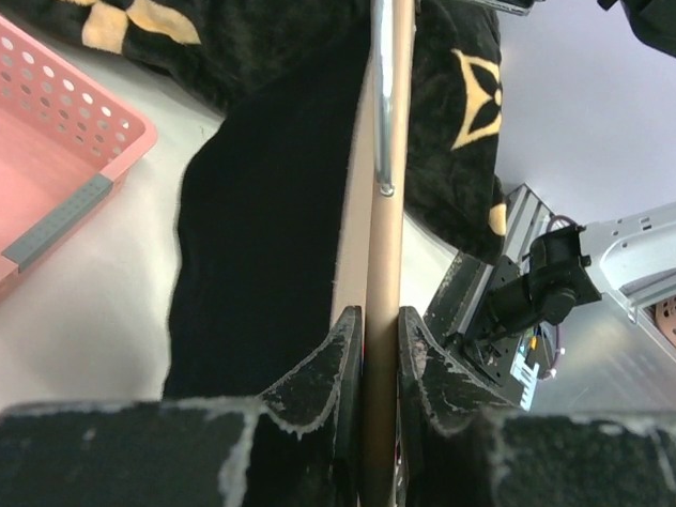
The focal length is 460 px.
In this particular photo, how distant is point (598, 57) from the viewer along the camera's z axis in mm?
634

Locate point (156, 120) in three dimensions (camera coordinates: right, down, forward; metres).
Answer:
(-0.174, -0.129, 0.469)

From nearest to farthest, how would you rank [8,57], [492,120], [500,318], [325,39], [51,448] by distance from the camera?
[51,448] < [8,57] < [325,39] < [492,120] < [500,318]

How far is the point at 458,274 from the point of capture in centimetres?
58.3

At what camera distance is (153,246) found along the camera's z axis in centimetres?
40.6

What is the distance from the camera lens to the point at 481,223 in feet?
1.834

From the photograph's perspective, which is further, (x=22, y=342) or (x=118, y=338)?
(x=118, y=338)

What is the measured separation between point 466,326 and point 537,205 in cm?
35.8

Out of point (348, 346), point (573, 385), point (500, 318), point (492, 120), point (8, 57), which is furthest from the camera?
point (573, 385)

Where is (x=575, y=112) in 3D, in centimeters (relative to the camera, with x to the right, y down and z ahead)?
(37.4, -22.1, 68.9)

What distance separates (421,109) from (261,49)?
0.571ft

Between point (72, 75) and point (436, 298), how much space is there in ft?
1.345

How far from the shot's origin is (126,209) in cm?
41.0

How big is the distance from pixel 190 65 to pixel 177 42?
2.2 cm

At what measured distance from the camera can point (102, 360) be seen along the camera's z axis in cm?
34.6

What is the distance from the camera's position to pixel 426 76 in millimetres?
483

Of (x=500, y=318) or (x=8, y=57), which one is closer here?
(x=8, y=57)

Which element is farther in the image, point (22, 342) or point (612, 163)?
point (612, 163)

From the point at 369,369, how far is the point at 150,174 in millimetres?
374

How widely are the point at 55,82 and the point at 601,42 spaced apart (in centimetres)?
66.2

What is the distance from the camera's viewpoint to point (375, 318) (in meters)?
0.129

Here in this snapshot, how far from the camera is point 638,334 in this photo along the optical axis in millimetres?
746

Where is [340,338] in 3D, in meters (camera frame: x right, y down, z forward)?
(0.001, 0.020, 0.110)
